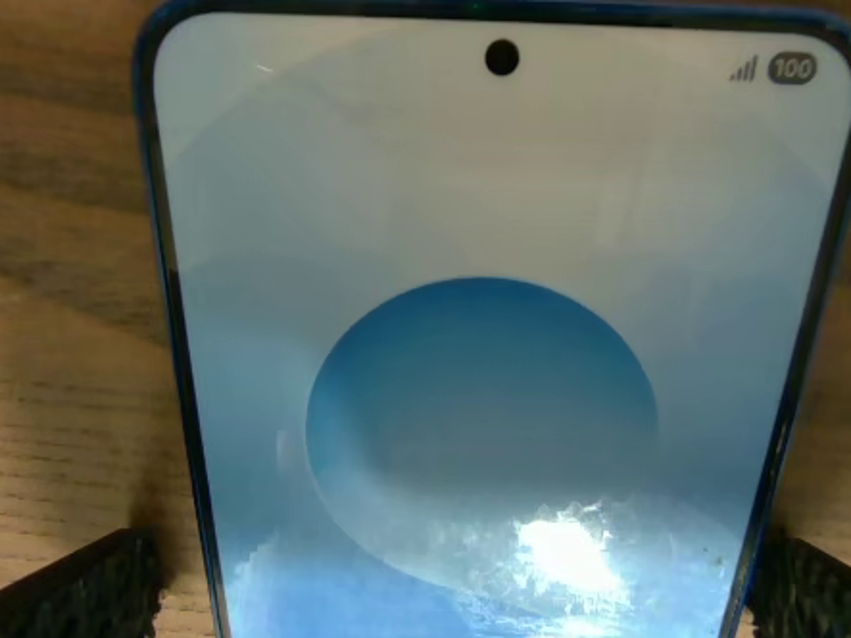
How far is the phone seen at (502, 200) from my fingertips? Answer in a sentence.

Right now, the phone seen at (502, 200) is 5.7 centimeters from the gripper tips.

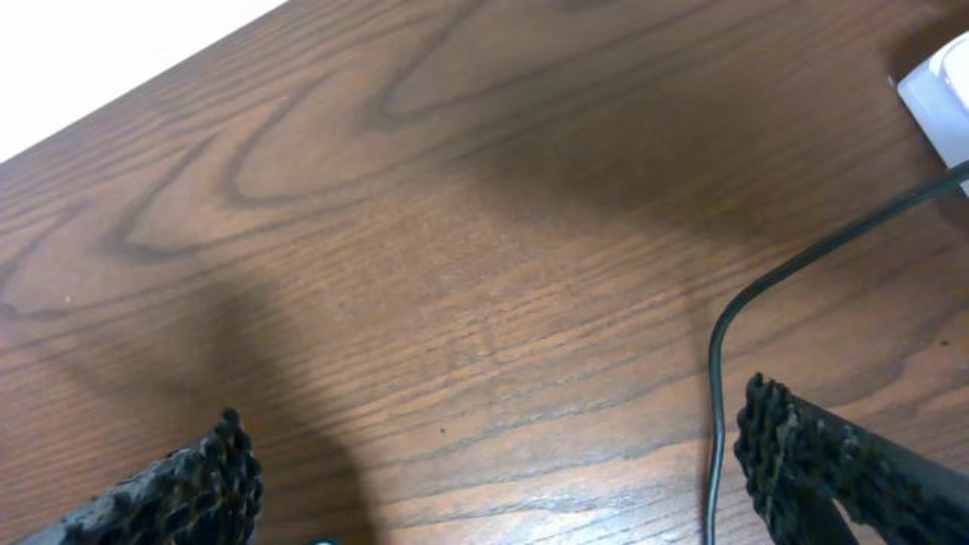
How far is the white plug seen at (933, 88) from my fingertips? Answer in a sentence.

Right now, the white plug seen at (933, 88) is 25.2 centimeters from the gripper tips.

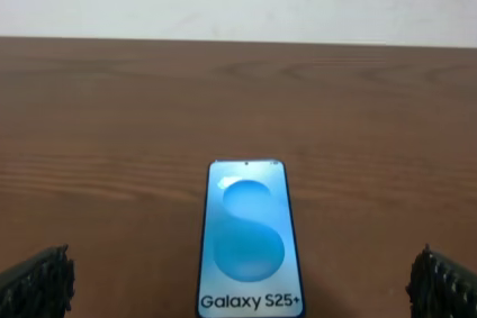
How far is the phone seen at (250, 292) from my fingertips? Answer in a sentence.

Right now, the phone seen at (250, 292) is 17.6 centimeters from the gripper tips.

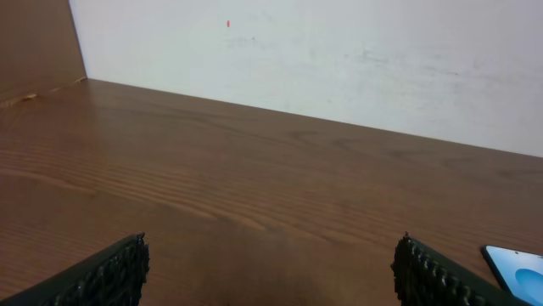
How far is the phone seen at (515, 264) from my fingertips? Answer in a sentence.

Right now, the phone seen at (515, 264) is 35.9 centimeters from the gripper tips.

